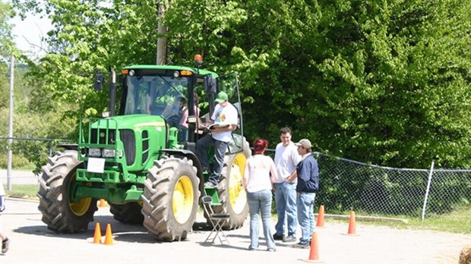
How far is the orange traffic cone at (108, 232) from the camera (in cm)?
1260.9
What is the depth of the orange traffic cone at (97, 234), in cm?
1271.9
